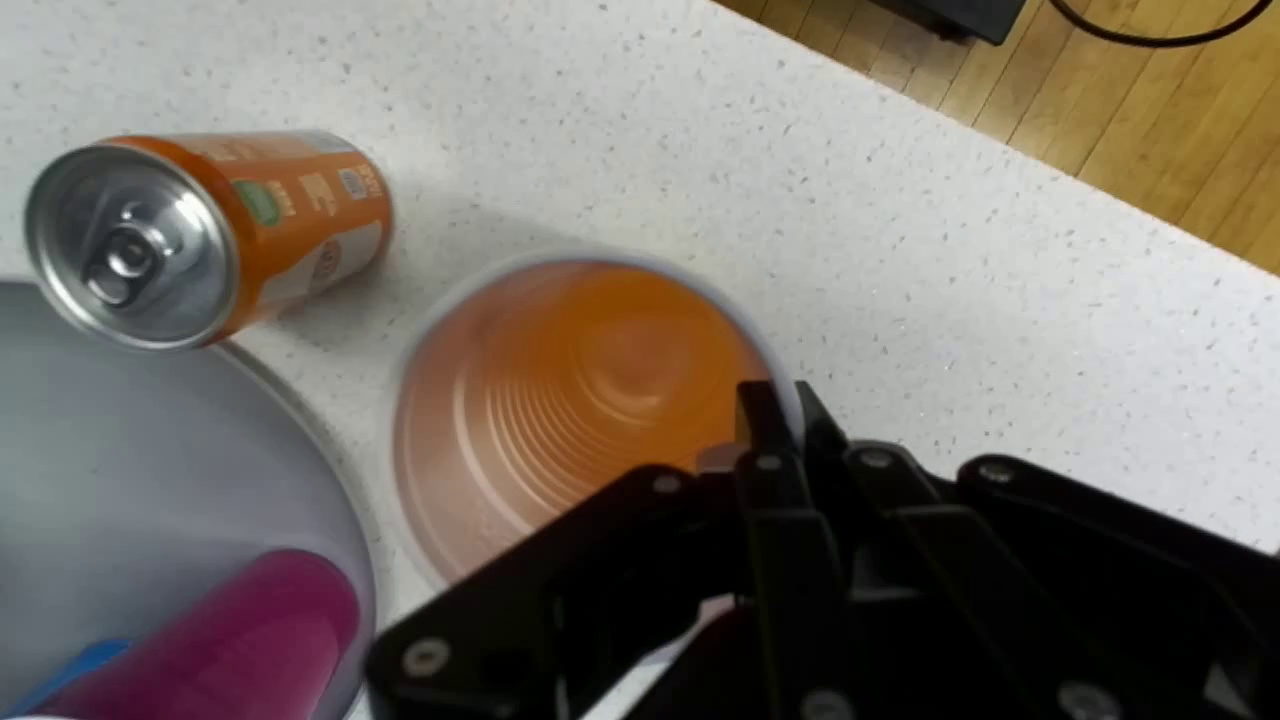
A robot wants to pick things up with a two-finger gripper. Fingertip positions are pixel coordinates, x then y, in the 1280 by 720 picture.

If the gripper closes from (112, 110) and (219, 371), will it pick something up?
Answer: Yes

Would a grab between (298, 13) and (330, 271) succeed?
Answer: No

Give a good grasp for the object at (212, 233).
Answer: [[154, 99], [257, 362]]

